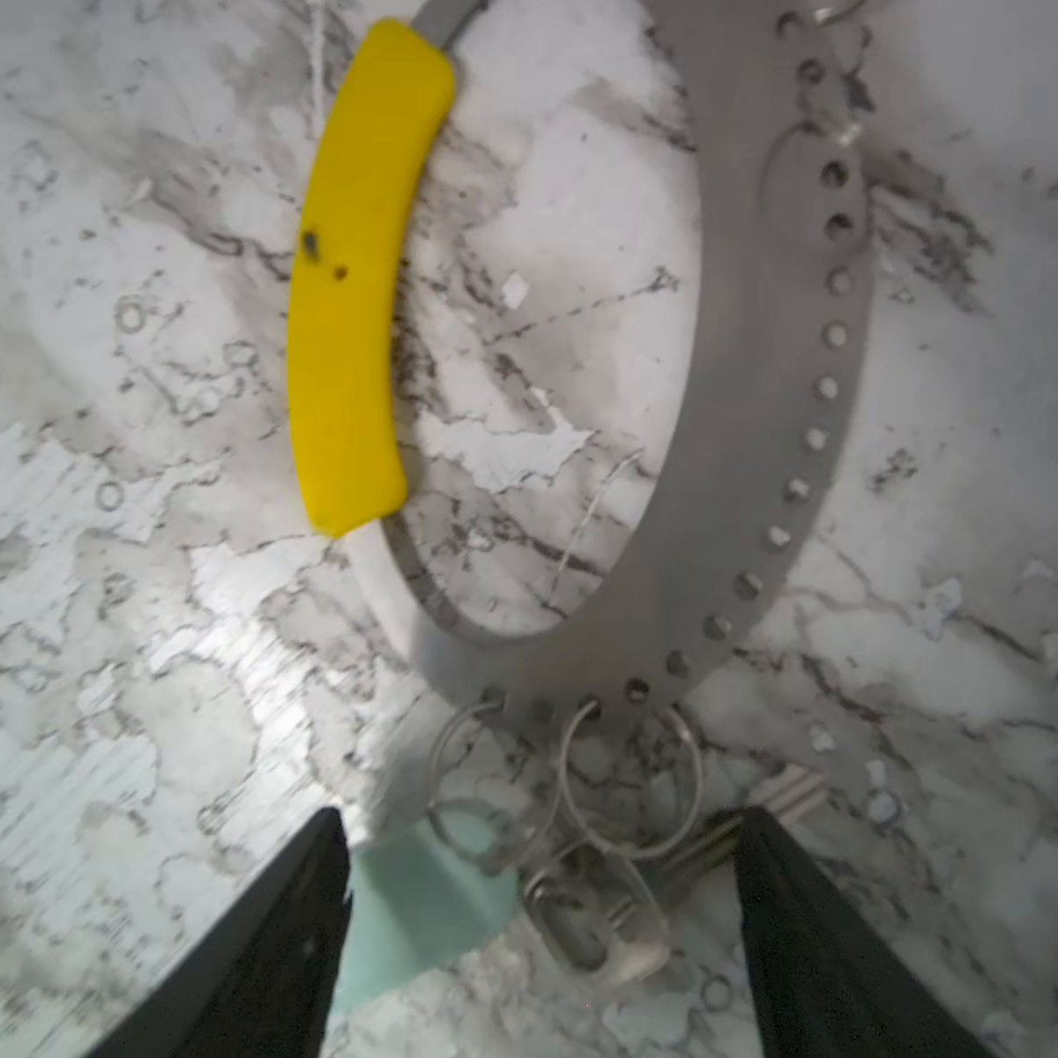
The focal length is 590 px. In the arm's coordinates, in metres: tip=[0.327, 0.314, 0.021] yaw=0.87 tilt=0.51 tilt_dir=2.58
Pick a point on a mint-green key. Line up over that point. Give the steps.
Mint-green key: at (421, 898)
Going straight down, the gripper lands at: (541, 822)
Error right in the picture ≈ -0.020 m
Error up in the picture ≈ -0.013 m
Picture right, in the arm's axes = (cos(yaw), sin(yaw)) = (cos(0.87), sin(0.87)) = (0.645, 0.764)
Picture up, in the arm's axes = (-sin(yaw), cos(yaw)) = (-0.764, 0.645)
Move = error right × picture right + error up × picture up = -0.020 × (0.645, 0.764) + (-0.013) × (-0.764, 0.645) = (-0.003, -0.024) m
Goal = tip + move = (0.327, 0.314) + (-0.003, -0.024) = (0.324, 0.290) m
Distance to move = √((-0.003)² + (-0.024)²) = 0.024 m
Lined up before moving (within 0.02 m)? 0.024 ≥ 0.02, so no
